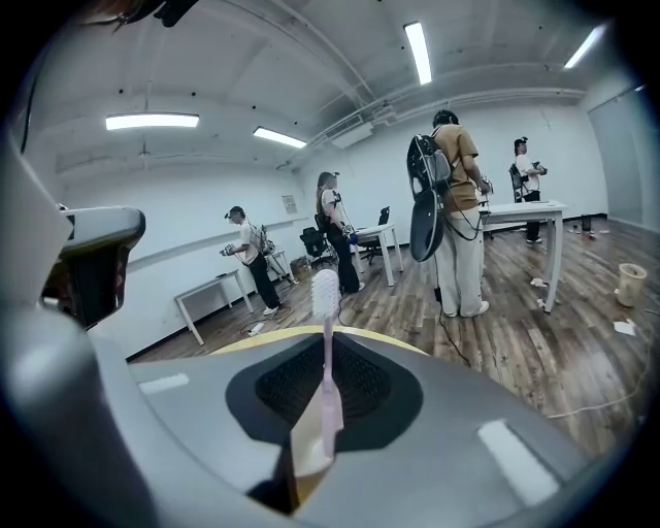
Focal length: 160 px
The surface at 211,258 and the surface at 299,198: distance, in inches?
That's roughly 113.8 in.

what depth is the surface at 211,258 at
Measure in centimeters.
I'd estimate 257.5 cm.

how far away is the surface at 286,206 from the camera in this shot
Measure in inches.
Around 157.7 in.

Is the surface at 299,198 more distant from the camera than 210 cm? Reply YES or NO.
YES

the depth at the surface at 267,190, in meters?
Estimated at 3.579 m.

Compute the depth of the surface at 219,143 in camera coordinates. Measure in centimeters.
Depth: 220.7 cm.

